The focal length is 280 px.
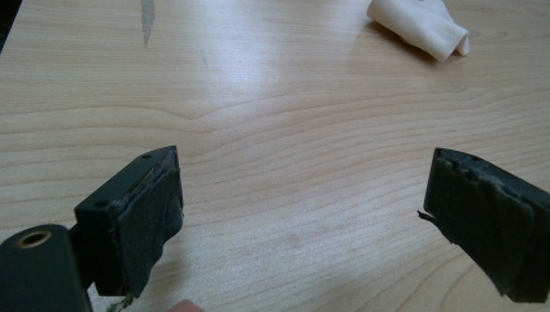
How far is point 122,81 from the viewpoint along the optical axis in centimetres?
15.3

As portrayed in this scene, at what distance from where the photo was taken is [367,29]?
0.260 metres

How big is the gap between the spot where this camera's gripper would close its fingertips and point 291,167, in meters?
0.028

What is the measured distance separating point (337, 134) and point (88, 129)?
0.127 metres

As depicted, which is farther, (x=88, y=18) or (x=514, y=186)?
(x=88, y=18)

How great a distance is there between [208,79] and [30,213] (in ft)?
0.349

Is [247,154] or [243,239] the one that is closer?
[243,239]

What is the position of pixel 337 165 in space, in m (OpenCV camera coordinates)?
(0.033, 0.005, 0.148)

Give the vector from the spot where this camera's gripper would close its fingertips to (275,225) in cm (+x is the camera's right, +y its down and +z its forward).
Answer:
(-0.9, 2.2, 0.7)

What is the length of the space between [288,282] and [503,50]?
1.147ft

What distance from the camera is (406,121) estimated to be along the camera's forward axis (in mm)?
185

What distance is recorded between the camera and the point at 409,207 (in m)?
0.142

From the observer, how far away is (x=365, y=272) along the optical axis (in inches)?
4.56

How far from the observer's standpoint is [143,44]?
0.577 ft

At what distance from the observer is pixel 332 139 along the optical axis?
160 millimetres

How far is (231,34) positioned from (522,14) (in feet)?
1.447

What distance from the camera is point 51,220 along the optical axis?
0.336 feet

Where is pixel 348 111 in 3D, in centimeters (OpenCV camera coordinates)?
(4.6, -2.9, 17.9)

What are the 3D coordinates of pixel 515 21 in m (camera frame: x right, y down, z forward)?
(0.321, -0.179, 0.373)

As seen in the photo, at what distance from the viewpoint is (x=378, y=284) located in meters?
0.114

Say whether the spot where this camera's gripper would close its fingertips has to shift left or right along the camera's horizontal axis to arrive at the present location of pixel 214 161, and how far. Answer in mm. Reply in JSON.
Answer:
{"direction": "left", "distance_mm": 38}

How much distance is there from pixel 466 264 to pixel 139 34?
0.224 m

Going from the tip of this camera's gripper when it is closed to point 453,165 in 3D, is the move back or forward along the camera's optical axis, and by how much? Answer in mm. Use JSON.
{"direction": "back", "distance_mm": 32}

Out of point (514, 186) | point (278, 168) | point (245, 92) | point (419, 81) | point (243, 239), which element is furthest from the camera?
point (419, 81)

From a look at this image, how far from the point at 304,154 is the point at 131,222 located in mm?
98

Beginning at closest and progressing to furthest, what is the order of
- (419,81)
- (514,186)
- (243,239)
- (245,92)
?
1. (514,186)
2. (243,239)
3. (245,92)
4. (419,81)

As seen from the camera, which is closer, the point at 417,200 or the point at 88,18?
the point at 417,200
